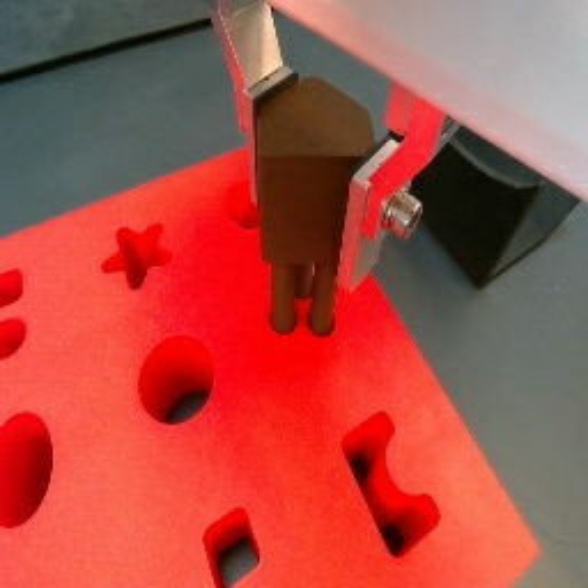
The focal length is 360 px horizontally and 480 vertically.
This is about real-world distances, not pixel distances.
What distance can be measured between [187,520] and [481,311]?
0.218 metres

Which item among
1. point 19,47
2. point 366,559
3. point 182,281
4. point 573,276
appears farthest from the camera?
point 19,47

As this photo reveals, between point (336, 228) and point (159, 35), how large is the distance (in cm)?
38.3

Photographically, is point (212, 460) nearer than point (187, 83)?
Yes

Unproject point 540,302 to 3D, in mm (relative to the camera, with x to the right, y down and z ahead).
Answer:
(185, 3, 260)

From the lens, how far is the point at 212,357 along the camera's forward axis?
0.175 m

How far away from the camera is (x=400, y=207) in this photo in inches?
4.15

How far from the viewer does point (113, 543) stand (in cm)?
13.7

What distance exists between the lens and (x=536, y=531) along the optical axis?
19.0cm

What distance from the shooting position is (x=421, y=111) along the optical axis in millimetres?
86

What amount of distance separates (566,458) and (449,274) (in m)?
0.111

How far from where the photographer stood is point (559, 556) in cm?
18.5

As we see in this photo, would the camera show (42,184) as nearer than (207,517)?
No

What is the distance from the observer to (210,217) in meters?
0.217

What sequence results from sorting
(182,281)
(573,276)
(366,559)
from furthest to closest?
(573,276), (182,281), (366,559)

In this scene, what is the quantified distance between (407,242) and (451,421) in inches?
5.53

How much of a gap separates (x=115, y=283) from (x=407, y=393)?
0.510ft

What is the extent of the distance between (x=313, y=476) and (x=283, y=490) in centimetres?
1.3

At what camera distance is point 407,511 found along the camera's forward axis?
0.160 m

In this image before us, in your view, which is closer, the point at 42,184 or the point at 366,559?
the point at 366,559

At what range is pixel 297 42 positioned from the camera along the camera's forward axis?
0.415m

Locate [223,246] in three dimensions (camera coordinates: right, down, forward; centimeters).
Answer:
(-3.6, -2.1, 20.7)

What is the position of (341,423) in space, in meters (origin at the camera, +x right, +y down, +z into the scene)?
(0.024, 0.043, 0.162)
